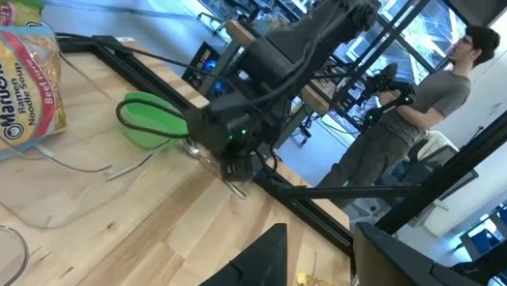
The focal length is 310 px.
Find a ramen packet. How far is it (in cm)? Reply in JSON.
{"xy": [25, 111], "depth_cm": 35.6}
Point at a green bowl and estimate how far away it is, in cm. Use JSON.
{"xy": [161, 119], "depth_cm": 59.3}
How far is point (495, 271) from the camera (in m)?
0.68
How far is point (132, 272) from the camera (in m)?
0.37
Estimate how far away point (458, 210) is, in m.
4.00
